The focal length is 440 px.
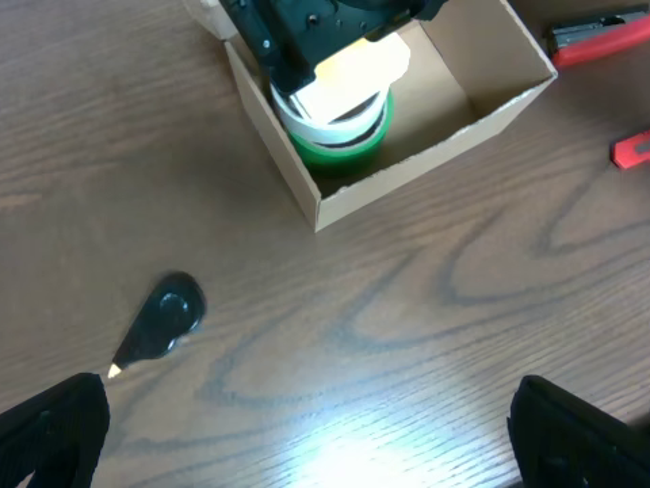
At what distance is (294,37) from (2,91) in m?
0.357

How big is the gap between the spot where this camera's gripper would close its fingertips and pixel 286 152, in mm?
227

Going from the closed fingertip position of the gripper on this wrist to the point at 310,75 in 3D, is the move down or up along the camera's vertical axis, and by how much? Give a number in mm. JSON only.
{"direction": "up", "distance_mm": 114}

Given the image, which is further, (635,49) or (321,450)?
(635,49)

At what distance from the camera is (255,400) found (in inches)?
13.83

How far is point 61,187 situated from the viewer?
37.8 cm

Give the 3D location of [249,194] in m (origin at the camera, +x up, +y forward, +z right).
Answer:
(0.043, 0.384, -0.066)

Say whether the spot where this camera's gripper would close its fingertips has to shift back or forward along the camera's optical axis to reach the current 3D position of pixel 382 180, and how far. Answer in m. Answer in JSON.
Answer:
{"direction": "forward", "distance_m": 0.224}

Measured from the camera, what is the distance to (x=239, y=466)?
0.342 m

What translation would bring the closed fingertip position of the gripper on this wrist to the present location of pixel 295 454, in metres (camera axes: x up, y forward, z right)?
(-0.132, 0.250, -0.018)

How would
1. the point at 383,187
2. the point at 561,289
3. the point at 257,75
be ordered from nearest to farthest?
1. the point at 257,75
2. the point at 383,187
3. the point at 561,289

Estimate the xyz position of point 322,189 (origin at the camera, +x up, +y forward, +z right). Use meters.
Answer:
(0.047, 0.380, -0.002)

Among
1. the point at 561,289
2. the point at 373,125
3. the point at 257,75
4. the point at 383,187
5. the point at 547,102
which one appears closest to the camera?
the point at 257,75

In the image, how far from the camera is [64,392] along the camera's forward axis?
7.9 centimetres

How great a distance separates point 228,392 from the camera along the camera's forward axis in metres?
0.352

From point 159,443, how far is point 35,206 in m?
0.230

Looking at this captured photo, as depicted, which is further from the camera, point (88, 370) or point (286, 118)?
point (88, 370)

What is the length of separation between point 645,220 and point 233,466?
40.5cm

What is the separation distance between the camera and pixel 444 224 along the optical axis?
1.263 ft

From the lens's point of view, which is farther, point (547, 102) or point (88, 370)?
point (547, 102)

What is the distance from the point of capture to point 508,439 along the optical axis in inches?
13.93

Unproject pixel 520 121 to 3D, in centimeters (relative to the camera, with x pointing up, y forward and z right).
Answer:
(11.1, 40.6, 17.7)

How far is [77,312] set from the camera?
0.359 metres

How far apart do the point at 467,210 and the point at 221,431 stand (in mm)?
276

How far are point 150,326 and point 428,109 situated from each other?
1.004 feet

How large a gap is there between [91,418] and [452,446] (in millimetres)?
327

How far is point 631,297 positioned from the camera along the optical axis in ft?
1.244
